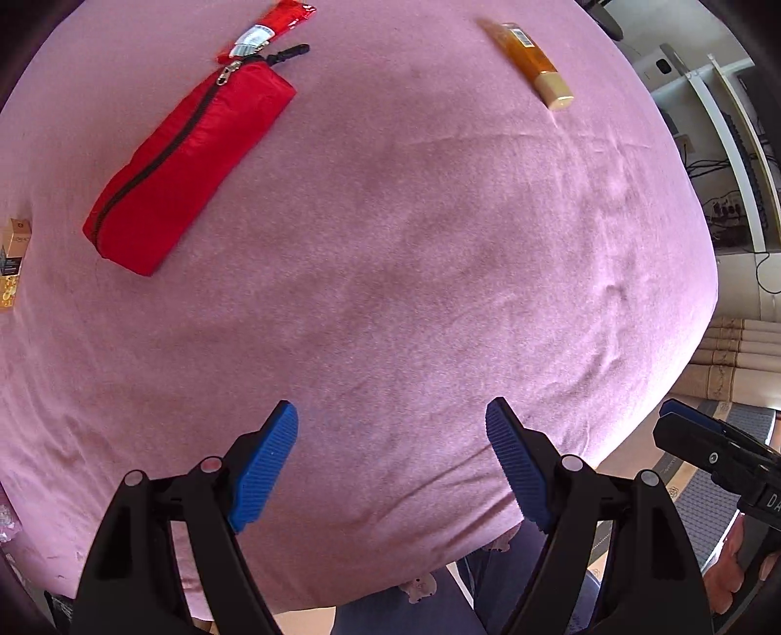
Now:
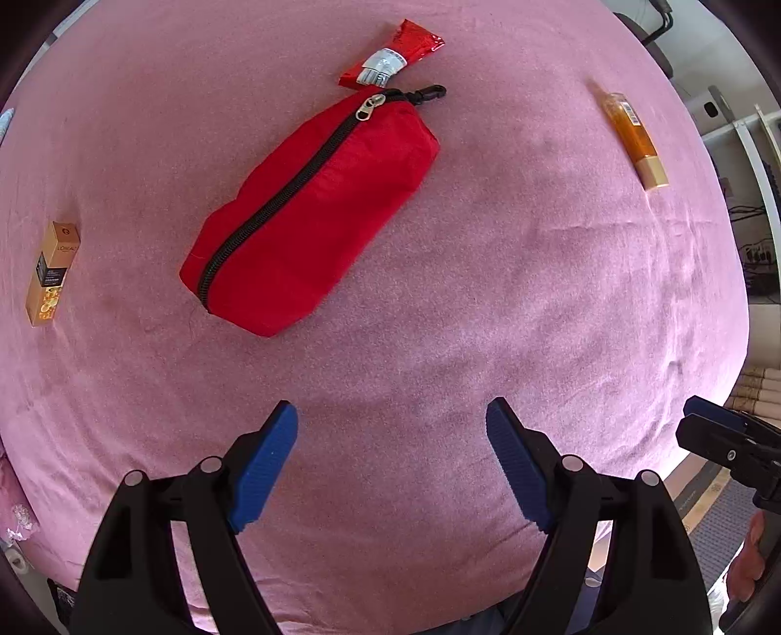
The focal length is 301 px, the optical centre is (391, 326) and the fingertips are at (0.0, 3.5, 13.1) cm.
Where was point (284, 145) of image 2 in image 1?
[167, 119]
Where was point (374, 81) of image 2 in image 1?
[242, 53]
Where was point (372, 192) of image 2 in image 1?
[225, 138]
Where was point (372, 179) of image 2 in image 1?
[226, 128]
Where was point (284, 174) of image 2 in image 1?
[160, 140]
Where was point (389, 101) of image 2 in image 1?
[244, 64]
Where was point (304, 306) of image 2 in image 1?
[170, 243]
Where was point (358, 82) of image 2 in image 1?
[229, 57]
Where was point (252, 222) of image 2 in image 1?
[131, 180]
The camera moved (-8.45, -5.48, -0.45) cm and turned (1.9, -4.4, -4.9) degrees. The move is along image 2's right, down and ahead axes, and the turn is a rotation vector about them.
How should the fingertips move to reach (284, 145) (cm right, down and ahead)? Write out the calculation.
Same point in image 1: (167, 119)
Lens distortion: too large to triangulate
Depth ≈ 16.9 cm
Right of the camera ≈ -7.3 cm
Down from the camera ≈ -12.4 cm
From the fingertips = (right, down, depth) - fingertips = (-7.3, -12.4, 16.9) - (0.0, 3.5, 13.1) = (-7.3, -15.9, 3.8) cm
Would closing now pinch that exact spot? no
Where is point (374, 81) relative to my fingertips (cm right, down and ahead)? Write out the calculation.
Same point in image 1: (242, 53)
Lens distortion: too large to triangulate
Depth ≈ 17.6 cm
Right of the camera ≈ -1.3 cm
Down from the camera ≈ -19.1 cm
From the fingertips = (right, down, depth) - fingertips = (-1.3, -19.1, 17.6) - (0.0, 3.5, 13.1) = (-1.3, -22.6, 4.5) cm
Would closing now pinch that exact spot? no
